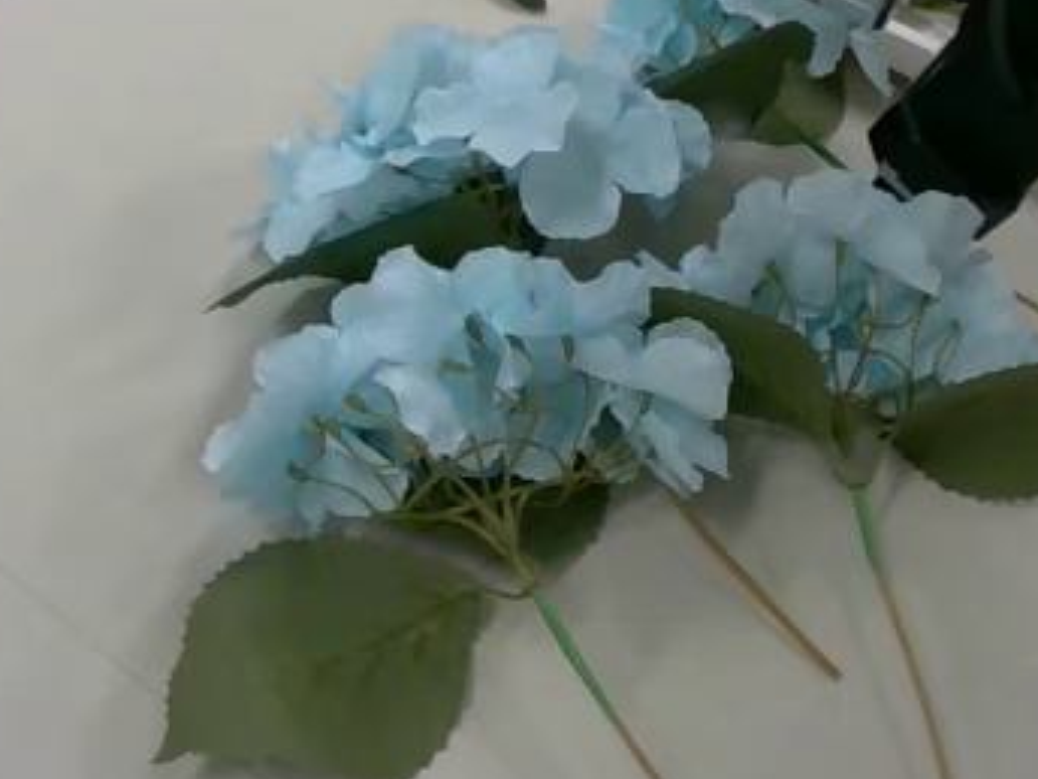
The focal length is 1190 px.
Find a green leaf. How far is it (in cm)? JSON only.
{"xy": [330, 650], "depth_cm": 36.4}
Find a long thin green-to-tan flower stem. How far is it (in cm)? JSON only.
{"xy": [547, 611], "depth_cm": 40.2}
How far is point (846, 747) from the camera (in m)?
0.401
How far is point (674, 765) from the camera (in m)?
0.382
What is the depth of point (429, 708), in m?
0.371
